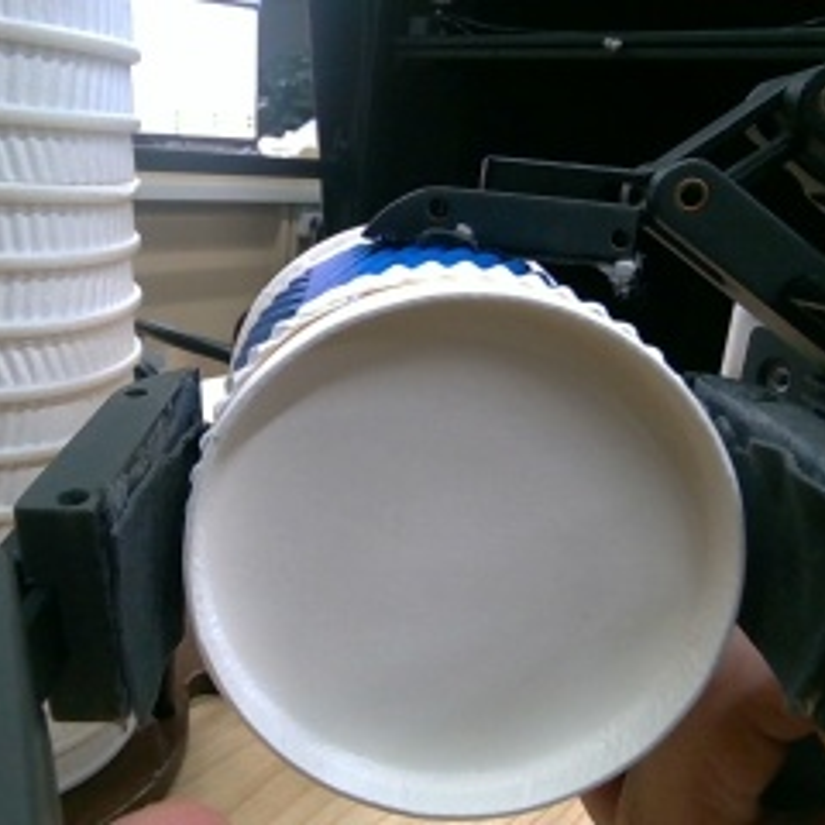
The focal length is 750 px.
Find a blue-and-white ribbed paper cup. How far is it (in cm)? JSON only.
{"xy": [469, 541], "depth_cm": 8.3}
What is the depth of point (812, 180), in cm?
11.6
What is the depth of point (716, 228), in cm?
11.2
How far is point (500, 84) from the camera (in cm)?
125.4
